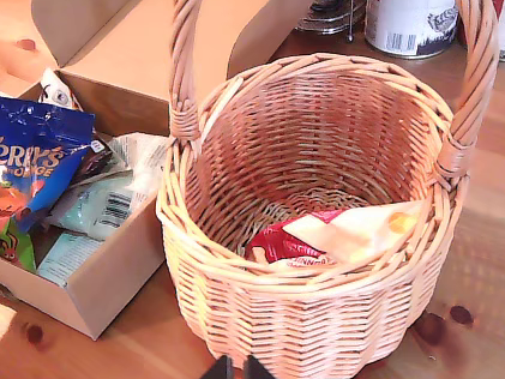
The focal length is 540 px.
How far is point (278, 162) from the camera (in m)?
0.44
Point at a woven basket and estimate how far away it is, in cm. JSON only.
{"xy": [305, 134], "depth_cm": 42.6}
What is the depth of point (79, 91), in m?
0.52
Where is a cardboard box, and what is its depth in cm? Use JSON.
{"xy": [115, 42], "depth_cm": 53.5}
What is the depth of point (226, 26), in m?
0.53
